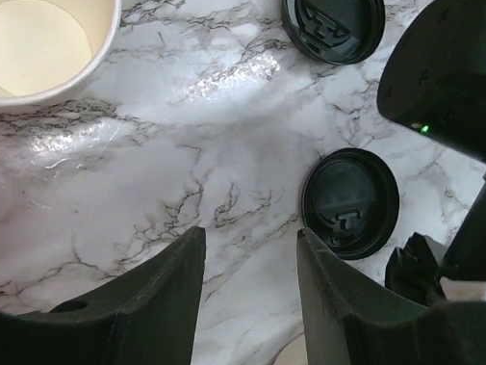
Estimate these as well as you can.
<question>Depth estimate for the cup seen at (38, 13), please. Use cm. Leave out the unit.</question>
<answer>22.2</answer>
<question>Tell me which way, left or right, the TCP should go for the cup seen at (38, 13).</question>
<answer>left</answer>
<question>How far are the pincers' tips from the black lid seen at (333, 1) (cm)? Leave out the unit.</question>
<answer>23.4</answer>
